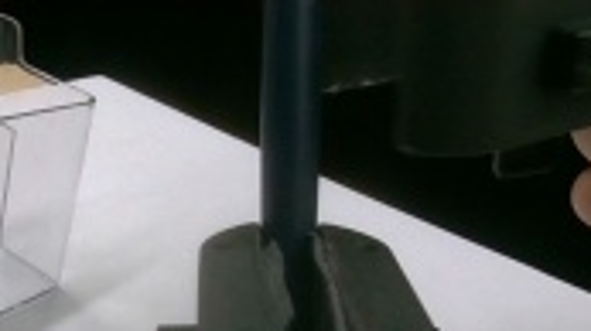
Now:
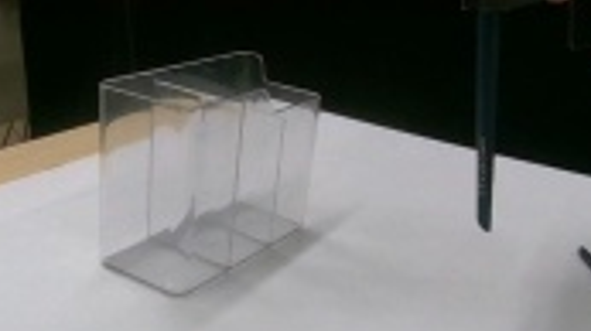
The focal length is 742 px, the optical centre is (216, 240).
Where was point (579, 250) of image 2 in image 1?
out of view
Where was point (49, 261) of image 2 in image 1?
out of view
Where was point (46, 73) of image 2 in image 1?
out of view
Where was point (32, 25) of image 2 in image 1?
out of view
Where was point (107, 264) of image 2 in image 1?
out of view
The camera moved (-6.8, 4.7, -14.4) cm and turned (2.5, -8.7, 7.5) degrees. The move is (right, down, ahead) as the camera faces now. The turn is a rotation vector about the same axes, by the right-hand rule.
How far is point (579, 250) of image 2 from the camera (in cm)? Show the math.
Same point in image 1: out of view, so can't triangulate
Estimated depth ≈ 45.1 cm
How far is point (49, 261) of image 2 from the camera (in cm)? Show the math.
Same point in image 1: out of view, so can't triangulate
Estimated depth ≈ 39.6 cm
